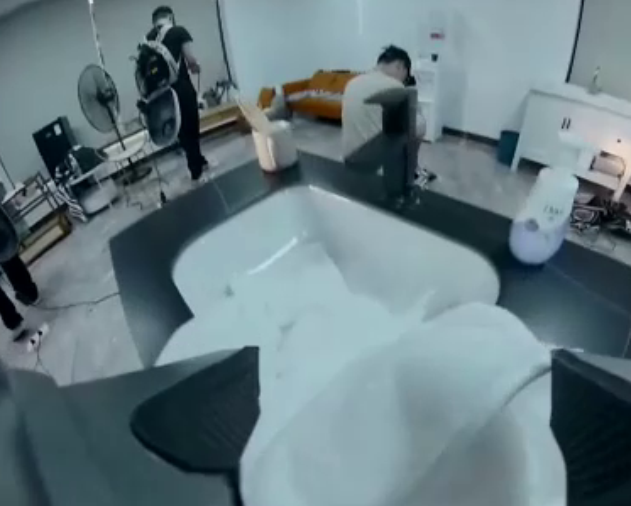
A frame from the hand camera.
Tell me the depth offset from point 567,312 to point 213,22. No need to be exact. Use a full sentence. How much farther point 213,22 is than point 567,312 from the camera: 299 centimeters.
What's nearer the camera in this picture, point 217,121 or point 587,107? Use a full sentence. Of point 217,121 and point 587,107, the lower depth value goes to point 587,107.
Point 606,231 or point 207,231, which one's closer? Use a full sentence. Comparing point 207,231 and point 606,231, the smaller distance from the camera belongs to point 207,231.
What distance separates point 166,192 from the camera? No need to be exact. Use a full sentence. The camera depth at point 166,192 is 262 centimeters.
